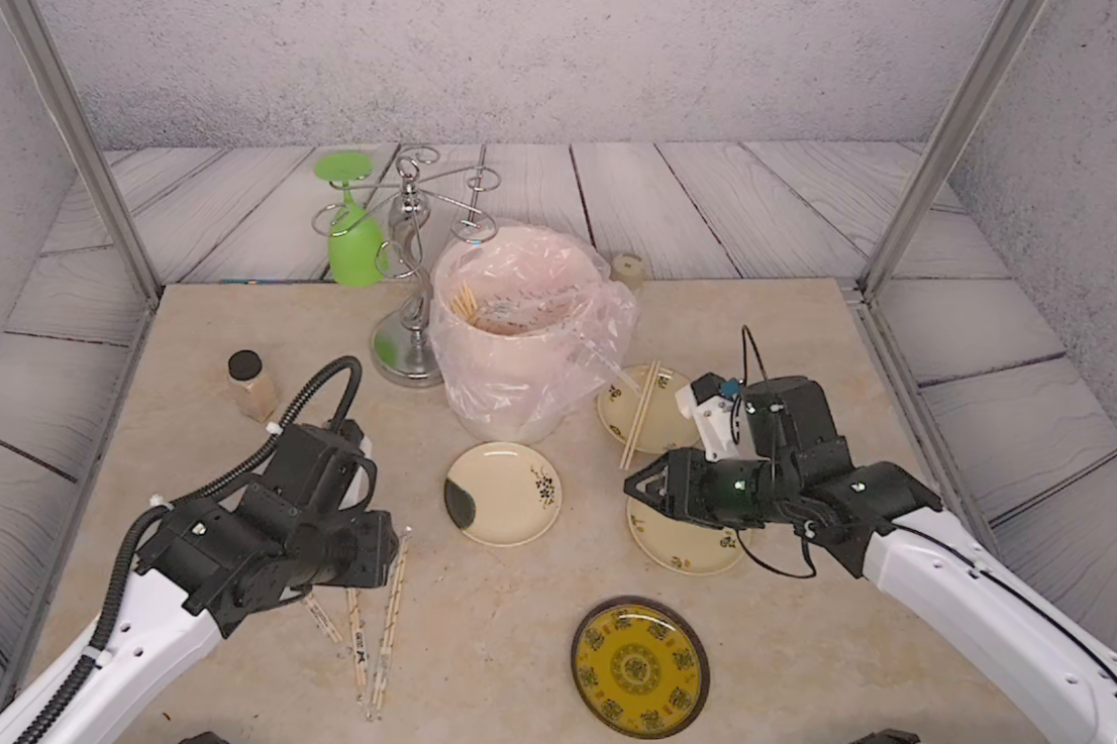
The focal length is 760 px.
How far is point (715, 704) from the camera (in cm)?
82.7
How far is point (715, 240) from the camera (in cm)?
121.3
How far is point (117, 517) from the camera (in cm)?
97.5
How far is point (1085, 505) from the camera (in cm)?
85.8
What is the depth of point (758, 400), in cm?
64.4
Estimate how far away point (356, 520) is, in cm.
67.1
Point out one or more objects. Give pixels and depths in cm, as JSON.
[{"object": "yellow patterned round plate", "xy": [641, 667], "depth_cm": 84.8}, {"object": "chrome wire cup rack", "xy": [416, 186], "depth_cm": 92.5}, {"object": "small cream bottle", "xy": [630, 267], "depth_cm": 111.1}]
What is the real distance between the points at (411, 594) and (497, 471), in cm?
19.4
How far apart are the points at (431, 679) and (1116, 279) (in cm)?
84.6
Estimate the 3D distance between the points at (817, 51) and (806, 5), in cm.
6.6
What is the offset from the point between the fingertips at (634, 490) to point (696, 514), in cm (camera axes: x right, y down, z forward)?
3.5, 0.2, -10.2
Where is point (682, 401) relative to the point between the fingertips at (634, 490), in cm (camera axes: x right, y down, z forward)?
4.2, -9.6, -2.8
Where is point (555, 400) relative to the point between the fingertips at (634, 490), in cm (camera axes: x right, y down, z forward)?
-7.4, -8.9, 7.7
